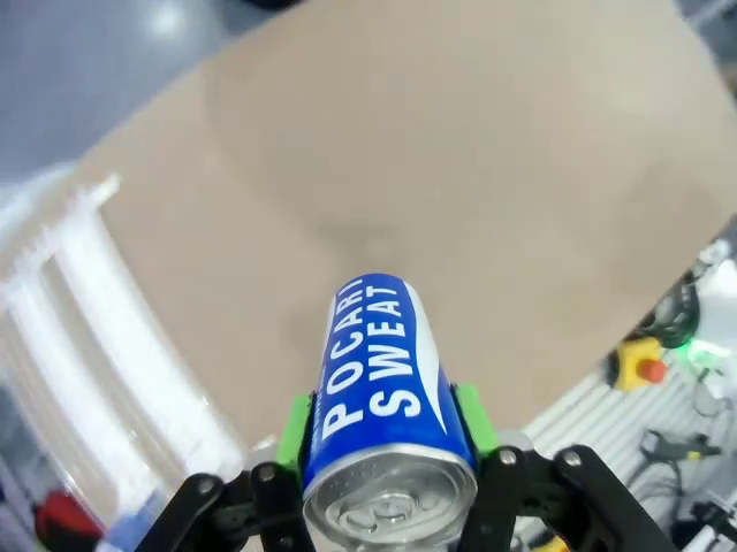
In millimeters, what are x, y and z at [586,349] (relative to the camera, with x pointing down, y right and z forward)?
(65, 261, 471)

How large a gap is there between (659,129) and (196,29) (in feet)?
4.556

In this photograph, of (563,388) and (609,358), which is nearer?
(563,388)

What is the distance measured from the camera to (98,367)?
1.385ft

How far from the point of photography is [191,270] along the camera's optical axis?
0.432 m

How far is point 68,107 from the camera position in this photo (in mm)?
1065

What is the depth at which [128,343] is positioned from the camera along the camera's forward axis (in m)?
0.423

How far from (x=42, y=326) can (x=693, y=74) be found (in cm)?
104.8

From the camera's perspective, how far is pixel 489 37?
0.451m

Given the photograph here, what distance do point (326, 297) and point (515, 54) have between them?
1.281ft

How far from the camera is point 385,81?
0.443 meters

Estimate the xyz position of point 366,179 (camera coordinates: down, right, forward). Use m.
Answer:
(-0.129, -0.011, 0.445)

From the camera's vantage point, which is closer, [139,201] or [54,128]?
[139,201]

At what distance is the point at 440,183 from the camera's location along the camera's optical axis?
452mm

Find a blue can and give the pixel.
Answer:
(386, 362)

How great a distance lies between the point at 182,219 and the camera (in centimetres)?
42.9

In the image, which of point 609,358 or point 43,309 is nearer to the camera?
point 43,309

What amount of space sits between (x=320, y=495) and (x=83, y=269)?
0.471 m
